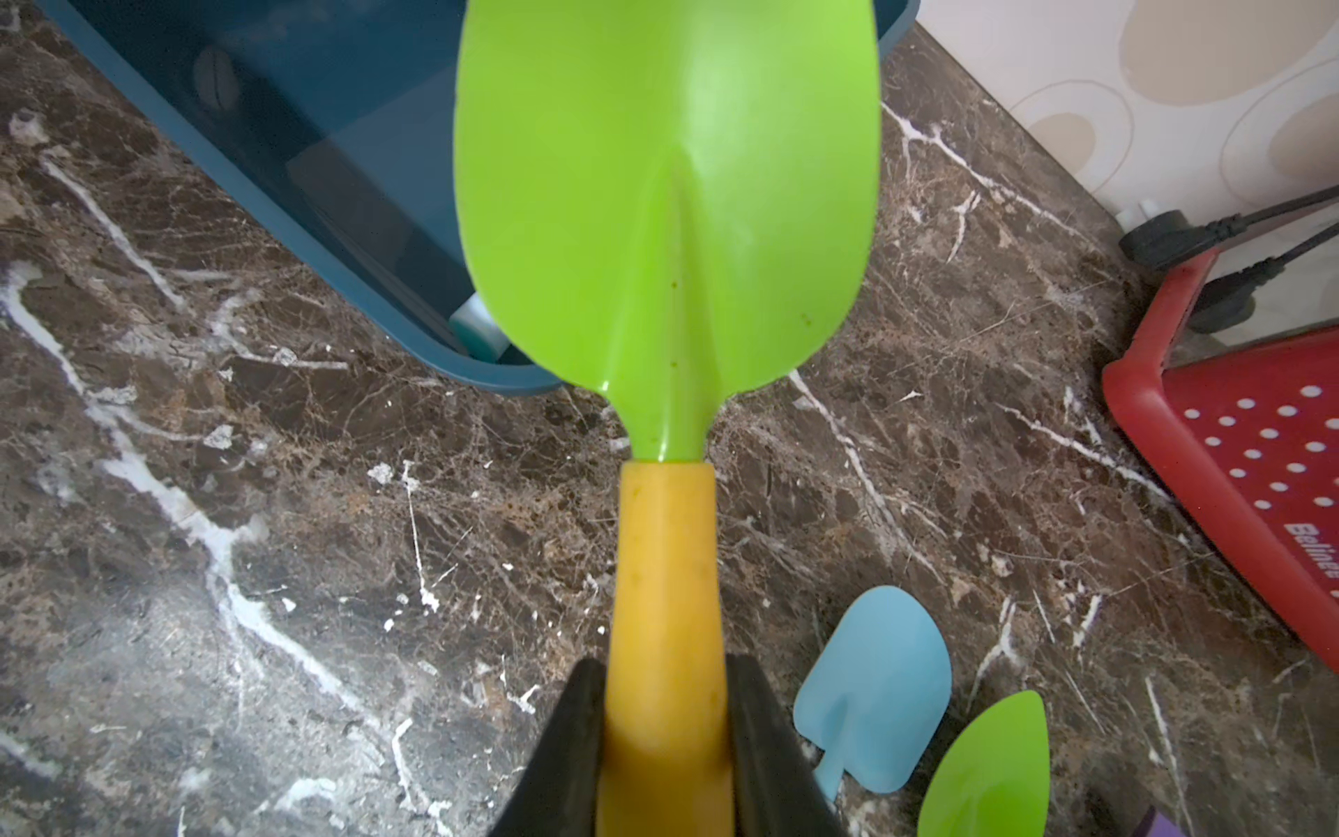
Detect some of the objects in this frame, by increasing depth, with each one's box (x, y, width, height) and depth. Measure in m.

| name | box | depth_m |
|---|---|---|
| blue plastic bin | [39, 0, 519, 395] | 0.230 |
| light blue toy shovel | [794, 586, 158, 215] | 0.237 |
| black power plug | [1119, 210, 129, 63] | 0.346 |

